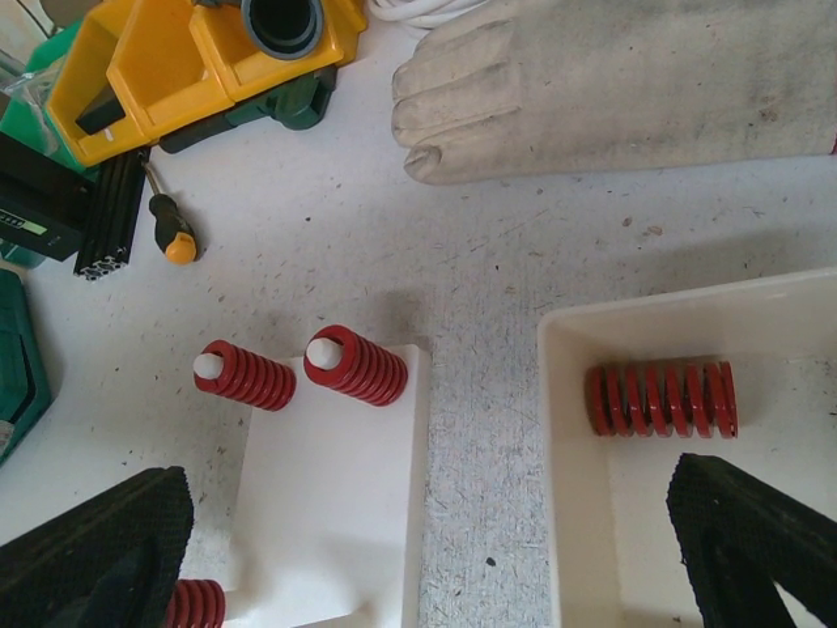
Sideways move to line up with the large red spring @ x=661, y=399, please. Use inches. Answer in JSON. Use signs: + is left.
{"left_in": -3.7}
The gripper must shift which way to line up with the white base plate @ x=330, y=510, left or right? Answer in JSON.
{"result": "left"}
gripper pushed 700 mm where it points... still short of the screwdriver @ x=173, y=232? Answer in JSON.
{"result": false}
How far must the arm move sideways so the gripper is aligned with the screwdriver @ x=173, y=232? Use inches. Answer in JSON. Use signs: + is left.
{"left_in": 8.2}
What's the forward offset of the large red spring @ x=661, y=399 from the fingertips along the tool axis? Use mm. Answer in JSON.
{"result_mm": 92}
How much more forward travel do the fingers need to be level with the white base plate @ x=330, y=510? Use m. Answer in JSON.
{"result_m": 0.119}
